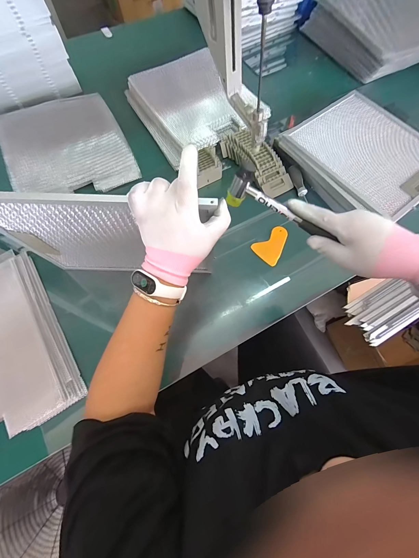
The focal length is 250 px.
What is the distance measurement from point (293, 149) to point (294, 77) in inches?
19.55

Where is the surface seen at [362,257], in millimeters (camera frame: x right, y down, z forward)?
(186, -26, 306)

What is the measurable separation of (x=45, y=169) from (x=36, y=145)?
0.288 ft

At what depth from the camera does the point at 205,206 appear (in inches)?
12.14

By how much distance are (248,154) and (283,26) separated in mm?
637

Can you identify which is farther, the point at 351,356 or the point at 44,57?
the point at 351,356

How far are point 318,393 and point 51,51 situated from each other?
3.257 ft

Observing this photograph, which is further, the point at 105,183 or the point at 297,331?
the point at 297,331

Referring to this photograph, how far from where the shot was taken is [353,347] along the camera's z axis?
3.190 ft

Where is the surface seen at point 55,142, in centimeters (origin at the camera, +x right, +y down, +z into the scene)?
(-39.9, -35.5, 64.9)

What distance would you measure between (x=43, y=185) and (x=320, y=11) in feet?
3.335

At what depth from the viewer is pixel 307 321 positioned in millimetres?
1244

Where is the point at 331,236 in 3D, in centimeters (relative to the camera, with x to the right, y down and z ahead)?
(15.9, -5.6, 32.6)

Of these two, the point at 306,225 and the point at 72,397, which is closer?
the point at 306,225

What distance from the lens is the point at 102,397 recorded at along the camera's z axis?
1.044 ft

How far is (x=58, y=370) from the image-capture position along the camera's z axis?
468mm

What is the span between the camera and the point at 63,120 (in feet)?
2.220

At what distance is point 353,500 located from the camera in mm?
195

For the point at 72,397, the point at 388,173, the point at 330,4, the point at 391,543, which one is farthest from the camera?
the point at 330,4

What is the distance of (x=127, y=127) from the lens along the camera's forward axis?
0.797 metres

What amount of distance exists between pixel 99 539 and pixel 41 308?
42.5 centimetres

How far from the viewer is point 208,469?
25.1 cm

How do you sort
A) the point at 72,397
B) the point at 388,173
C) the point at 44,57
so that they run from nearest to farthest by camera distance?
the point at 72,397
the point at 388,173
the point at 44,57
